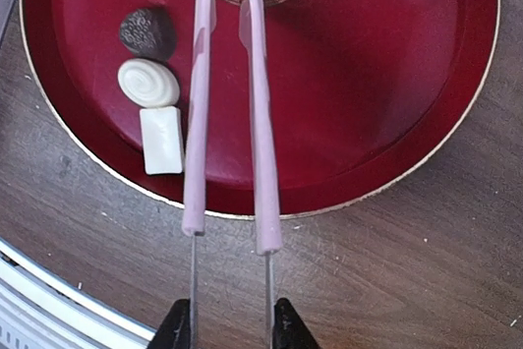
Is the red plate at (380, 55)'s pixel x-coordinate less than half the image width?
no
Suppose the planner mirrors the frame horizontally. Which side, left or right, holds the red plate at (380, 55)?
left
